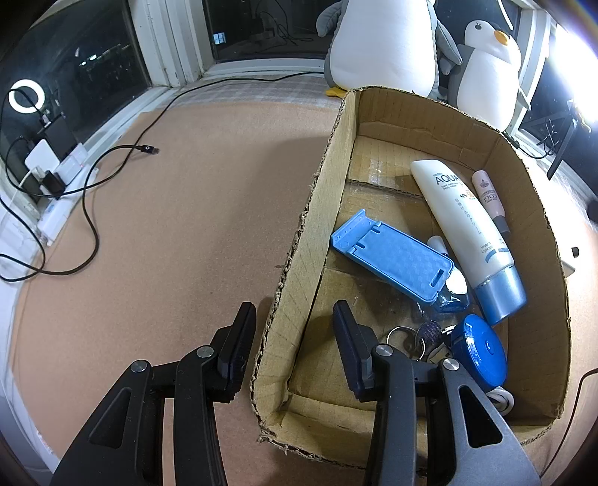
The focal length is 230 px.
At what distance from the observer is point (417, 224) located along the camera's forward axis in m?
0.159

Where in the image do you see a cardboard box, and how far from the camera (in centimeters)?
[328, 157], 11.7 centimeters

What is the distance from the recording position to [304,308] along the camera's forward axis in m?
0.113

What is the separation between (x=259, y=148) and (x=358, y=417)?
9.41 inches

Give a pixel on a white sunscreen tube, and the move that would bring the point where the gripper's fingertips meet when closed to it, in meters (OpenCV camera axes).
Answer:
[464, 223], offset (0.115, -0.052, -0.005)

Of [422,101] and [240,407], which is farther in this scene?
[422,101]

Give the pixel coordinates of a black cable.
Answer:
(122,149)

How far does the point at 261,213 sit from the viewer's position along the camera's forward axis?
0.575ft

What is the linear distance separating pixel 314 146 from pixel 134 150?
0.835ft

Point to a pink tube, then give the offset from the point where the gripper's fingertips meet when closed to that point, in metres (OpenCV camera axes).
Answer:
(489, 194), offset (0.176, -0.084, 0.020)

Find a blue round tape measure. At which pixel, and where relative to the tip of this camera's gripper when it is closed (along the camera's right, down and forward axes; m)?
(479, 347), offset (0.097, 0.017, -0.047)

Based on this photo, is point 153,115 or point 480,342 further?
point 153,115

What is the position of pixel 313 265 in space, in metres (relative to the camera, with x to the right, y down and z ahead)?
(0.009, 0.009, 0.116)

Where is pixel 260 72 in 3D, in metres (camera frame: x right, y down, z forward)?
(-0.071, -0.358, 0.364)

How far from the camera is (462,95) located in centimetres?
22.7

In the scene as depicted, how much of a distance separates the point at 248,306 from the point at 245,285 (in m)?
0.042

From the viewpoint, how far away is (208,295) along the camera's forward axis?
14.4 centimetres

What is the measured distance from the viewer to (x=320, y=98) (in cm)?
28.6

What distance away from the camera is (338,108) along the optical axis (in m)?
0.268

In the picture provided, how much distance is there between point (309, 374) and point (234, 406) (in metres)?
0.049

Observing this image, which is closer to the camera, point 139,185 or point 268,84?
point 139,185

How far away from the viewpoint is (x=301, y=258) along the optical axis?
94mm

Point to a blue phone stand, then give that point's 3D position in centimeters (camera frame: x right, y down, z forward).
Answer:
[393, 257], at (5.9, 0.6, 13.1)
